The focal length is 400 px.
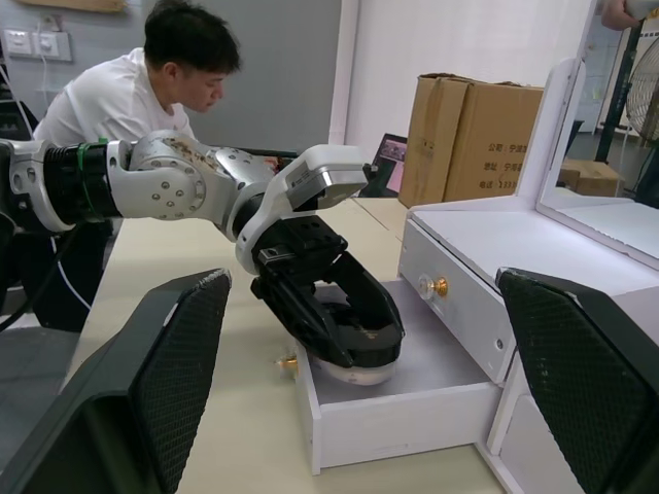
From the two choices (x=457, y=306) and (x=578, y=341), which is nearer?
(x=578, y=341)

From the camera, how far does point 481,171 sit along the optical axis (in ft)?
2.08

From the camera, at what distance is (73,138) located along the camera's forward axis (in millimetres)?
1012

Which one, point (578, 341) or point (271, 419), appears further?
point (271, 419)

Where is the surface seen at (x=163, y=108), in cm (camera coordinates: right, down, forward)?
(-43.7, -34.9, 104.3)

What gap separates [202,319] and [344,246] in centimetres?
20.8

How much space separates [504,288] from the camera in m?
0.10

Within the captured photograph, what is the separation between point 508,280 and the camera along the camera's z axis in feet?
0.33

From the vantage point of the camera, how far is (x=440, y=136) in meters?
0.64

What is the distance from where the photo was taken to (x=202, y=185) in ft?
0.94

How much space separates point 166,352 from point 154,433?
0.01 m

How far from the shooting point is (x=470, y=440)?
263mm

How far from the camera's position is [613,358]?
6.5 centimetres

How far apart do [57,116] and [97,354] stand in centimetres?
119.4

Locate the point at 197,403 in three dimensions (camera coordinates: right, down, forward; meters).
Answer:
(-0.026, 0.031, 0.079)

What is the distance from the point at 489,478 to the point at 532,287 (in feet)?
0.72

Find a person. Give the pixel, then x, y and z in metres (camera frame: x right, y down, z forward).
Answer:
(134, 82), at (-0.480, -0.391, 0.976)

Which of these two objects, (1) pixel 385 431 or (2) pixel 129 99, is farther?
(2) pixel 129 99
